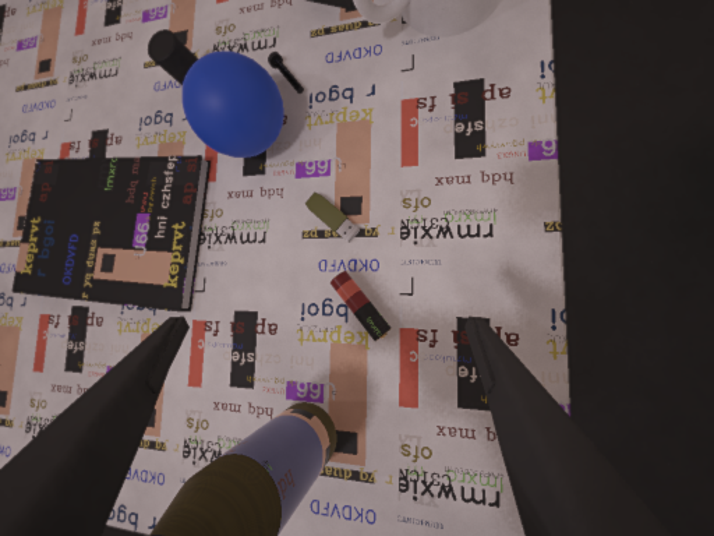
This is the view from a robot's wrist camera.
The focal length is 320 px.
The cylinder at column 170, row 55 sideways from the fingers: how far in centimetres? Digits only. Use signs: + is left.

+12.5

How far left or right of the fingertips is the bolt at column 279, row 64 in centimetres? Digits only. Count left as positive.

+4.9

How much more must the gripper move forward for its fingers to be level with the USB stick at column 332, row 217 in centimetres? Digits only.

12.3

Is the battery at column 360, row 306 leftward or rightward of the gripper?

right

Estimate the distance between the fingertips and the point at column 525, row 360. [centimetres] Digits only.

14.5

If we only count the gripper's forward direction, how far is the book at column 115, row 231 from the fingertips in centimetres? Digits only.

15.0

